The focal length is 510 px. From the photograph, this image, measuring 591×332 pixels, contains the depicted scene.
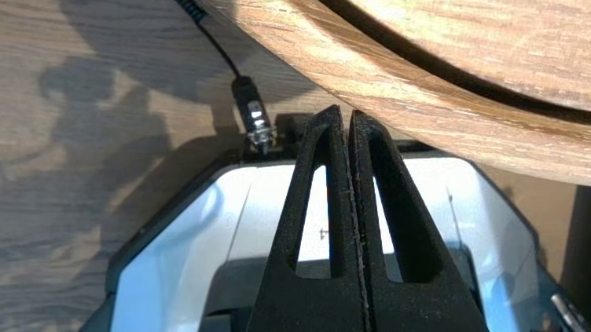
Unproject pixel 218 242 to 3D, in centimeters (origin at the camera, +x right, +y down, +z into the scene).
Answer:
(-7.5, 7.4, 50.2)

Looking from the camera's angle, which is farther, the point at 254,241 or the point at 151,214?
the point at 151,214

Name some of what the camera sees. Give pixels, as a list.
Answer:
- round wooden table (398,89)

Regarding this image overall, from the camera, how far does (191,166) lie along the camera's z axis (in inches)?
28.68

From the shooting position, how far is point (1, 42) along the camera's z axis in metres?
0.642

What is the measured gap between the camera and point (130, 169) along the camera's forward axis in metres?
0.707

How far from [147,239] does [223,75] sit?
1.003 ft

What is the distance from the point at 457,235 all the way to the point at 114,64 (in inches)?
18.95

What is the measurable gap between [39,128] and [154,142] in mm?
146

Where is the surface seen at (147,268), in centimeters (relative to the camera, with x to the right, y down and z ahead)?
(-14.1, 9.8, 49.3)

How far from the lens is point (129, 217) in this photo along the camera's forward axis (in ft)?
2.367

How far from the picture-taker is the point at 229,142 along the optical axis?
0.740 metres

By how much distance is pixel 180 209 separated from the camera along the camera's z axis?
0.490 meters

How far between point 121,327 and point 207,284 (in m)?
0.092

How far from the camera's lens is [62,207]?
0.699 meters

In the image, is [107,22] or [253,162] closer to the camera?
[253,162]

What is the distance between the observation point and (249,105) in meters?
0.577

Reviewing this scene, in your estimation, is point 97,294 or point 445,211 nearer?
point 445,211
